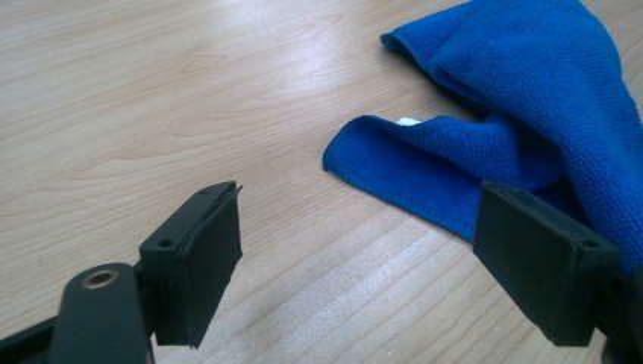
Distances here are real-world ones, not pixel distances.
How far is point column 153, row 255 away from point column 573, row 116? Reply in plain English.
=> I get 0.17 meters.
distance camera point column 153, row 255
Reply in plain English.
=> 0.06 meters or so.
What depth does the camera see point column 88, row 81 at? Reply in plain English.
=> About 0.21 meters.
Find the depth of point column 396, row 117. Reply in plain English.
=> 0.20 meters, roughly.
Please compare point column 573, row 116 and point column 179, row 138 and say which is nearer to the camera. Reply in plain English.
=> Point column 573, row 116 is the nearer one.
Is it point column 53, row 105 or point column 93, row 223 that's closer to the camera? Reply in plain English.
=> Point column 93, row 223 is closer.
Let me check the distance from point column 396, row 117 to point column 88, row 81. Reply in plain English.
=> 0.19 meters or so.
